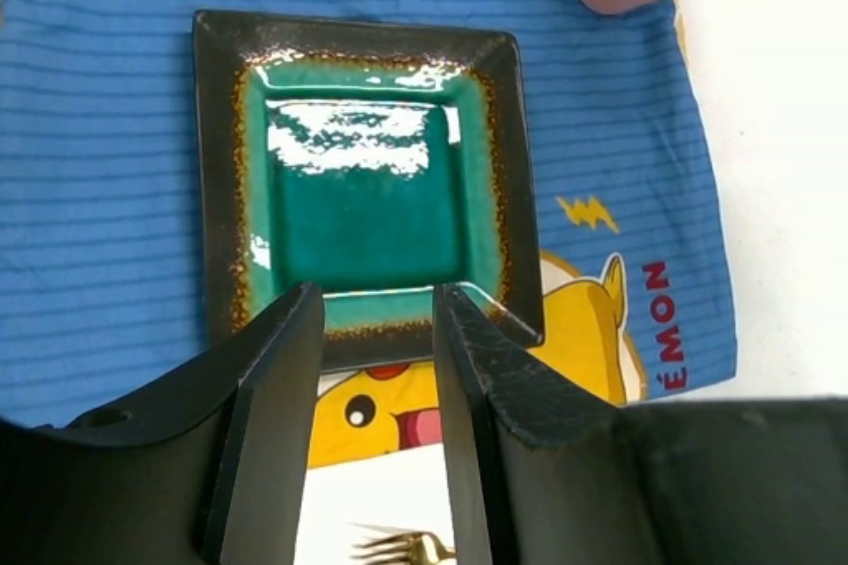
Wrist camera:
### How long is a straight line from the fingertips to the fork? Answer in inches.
11.7 inches

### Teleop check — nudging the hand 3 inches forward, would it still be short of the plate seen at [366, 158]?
yep

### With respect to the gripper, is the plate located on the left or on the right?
left

